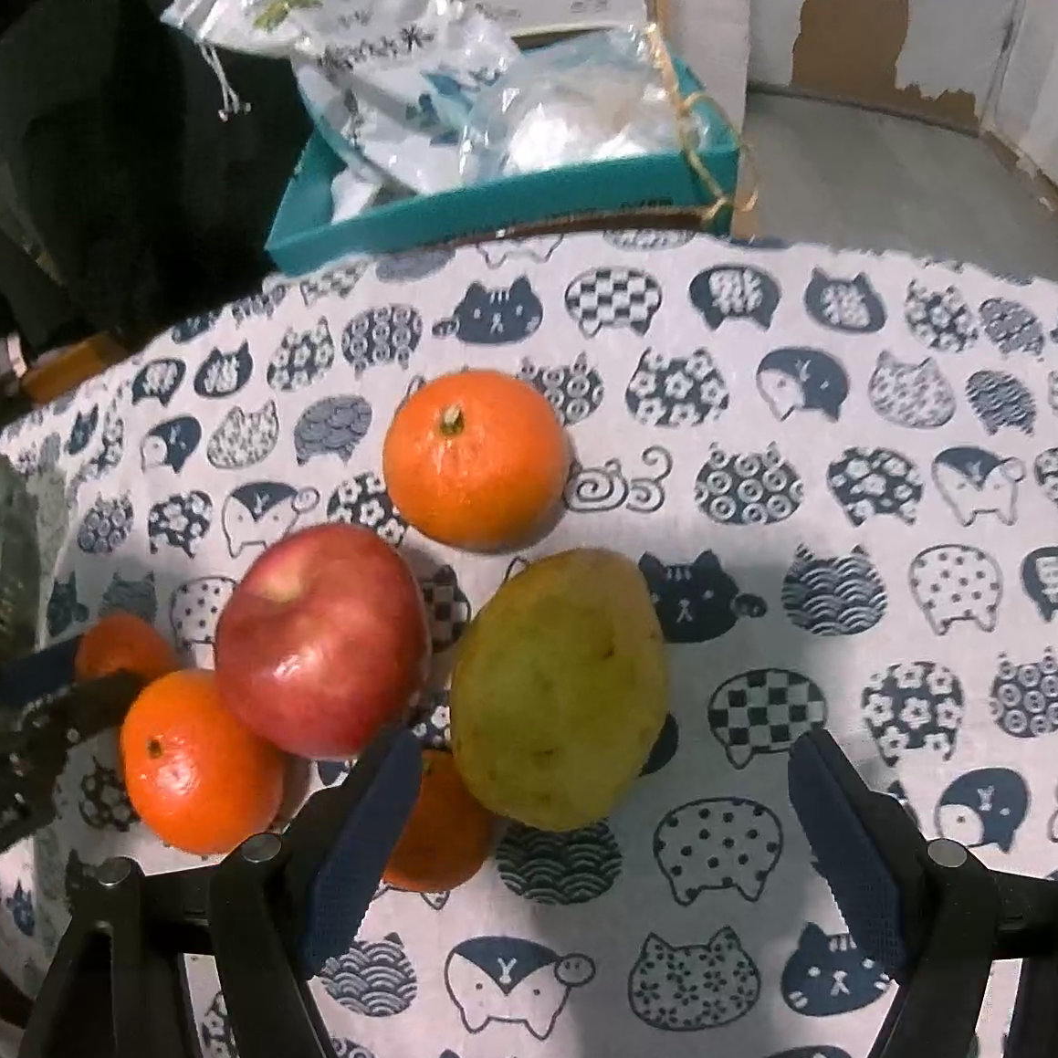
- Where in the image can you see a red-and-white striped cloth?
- I can't find the red-and-white striped cloth in this picture.
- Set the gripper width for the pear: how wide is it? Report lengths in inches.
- about 2.2 inches
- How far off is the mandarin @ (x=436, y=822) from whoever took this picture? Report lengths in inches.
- about 5.6 inches
